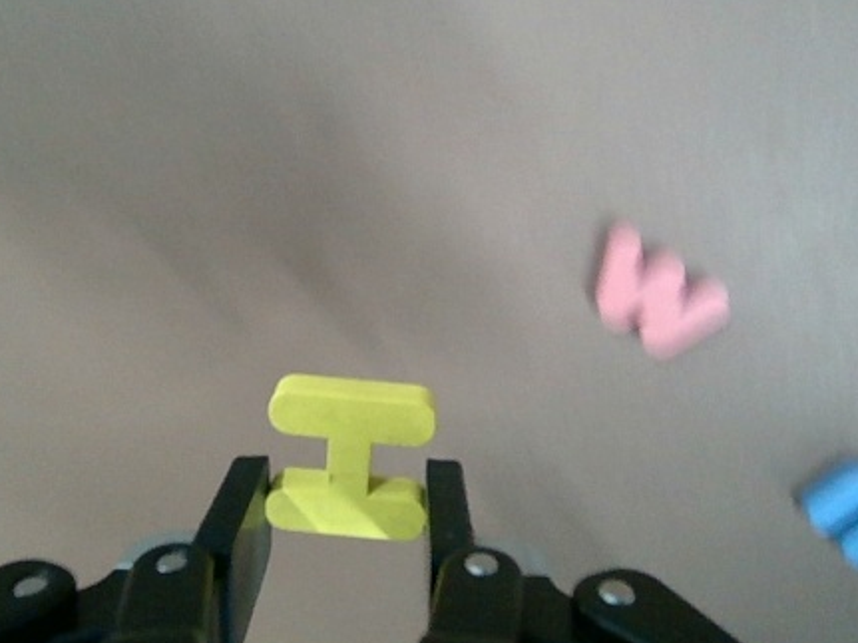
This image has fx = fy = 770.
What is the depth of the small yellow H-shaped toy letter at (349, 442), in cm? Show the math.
Actual span: about 3.0 cm
Opposite edges: (341, 534), (355, 381)
Apparent span = sqrt((355 - 341)^2 + (534 - 381)^2) = 154 px
Depth = focal length * actual span / apparent span = 770 * 3.0 / 154 = 15.0 cm
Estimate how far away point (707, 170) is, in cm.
21.1
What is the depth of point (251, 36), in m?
0.228
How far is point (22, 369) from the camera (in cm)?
26.6
